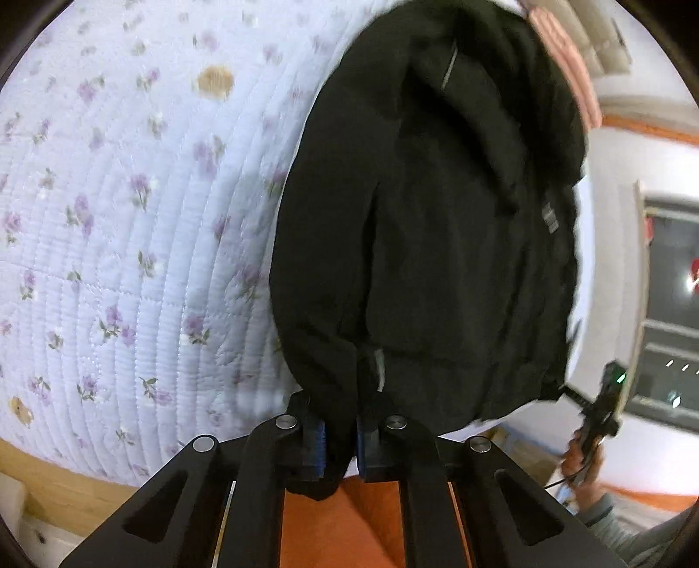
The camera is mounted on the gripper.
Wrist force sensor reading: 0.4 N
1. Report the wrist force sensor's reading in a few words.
0.4 N
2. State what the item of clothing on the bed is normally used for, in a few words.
Wearing for warmth
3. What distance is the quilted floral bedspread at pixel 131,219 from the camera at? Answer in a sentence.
The camera depth at the quilted floral bedspread at pixel 131,219 is 9 centimetres.
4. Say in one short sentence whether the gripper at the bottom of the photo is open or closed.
The gripper is closed on part of the fabric.
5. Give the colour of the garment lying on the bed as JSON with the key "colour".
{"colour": "black"}
